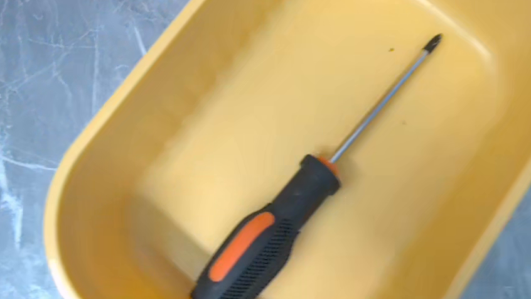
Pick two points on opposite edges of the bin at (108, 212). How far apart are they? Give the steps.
Physical size ≈ 16.1 cm
Opposite edges: (167, 29), (473, 273)
Size in pixels = √((473 - 167)² + (273 - 29)²) = 391 px
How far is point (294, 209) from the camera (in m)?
0.22
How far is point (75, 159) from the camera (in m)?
0.18
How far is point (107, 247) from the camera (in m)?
0.21
